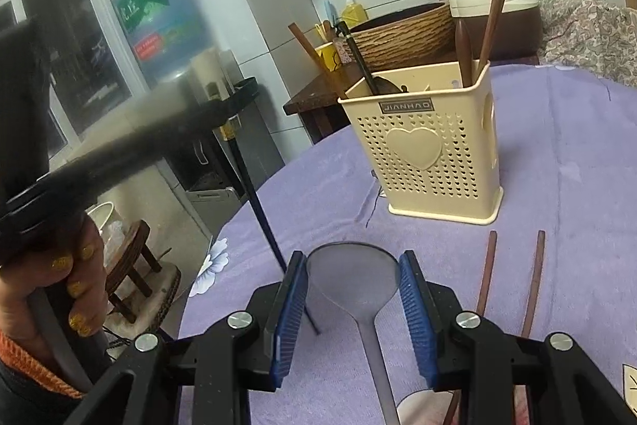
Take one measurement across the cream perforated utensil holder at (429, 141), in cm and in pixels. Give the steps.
Actual size ≈ 16.6 cm
Edges: (412, 67), (427, 217)
Size in the image = sqrt((427 - 412)^2 + (217 - 67)^2) = 151 px
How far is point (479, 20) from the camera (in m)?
0.635
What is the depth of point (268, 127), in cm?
118.8
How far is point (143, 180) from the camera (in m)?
1.019
